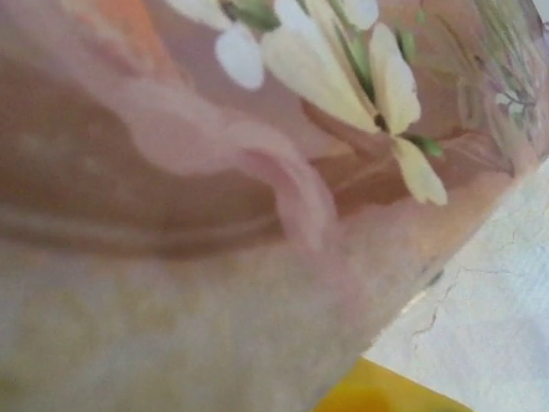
**Question:** Of the two, the spot at pixel 471,113 and the tin at 229,130, which is closest to the camera?
**Answer:** tin at 229,130

**Question:** Camera distance of the spot at pixel 314,190? I need it in cm. Just the number.
**Answer:** 6.0

**Question:** the spot at pixel 66,11 vs the spot at pixel 526,227, which is further away
**Answer:** spot at pixel 526,227

